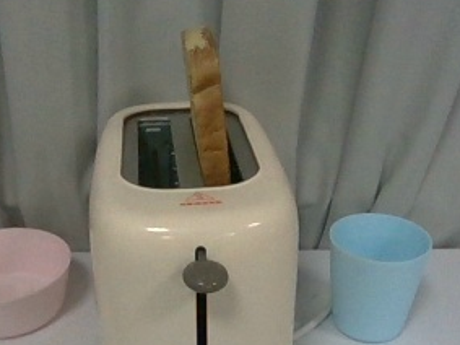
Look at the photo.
viewer distance to the blue cup seen at (x=360, y=283):
467 millimeters
length estimate for the blue cup seen at (x=360, y=283):
98 millimeters
the blue cup seen at (x=360, y=283) physical width:
61 millimeters
